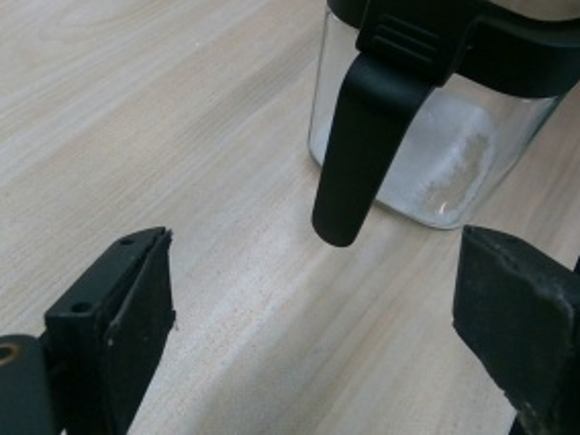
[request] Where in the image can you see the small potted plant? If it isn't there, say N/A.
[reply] N/A
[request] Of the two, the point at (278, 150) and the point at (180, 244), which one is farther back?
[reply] point at (278, 150)
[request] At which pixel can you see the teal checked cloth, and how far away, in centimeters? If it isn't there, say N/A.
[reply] N/A
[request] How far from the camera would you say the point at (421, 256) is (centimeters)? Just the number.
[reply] 16.4
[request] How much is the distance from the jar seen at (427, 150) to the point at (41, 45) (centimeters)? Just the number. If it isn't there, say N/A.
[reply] 19.4
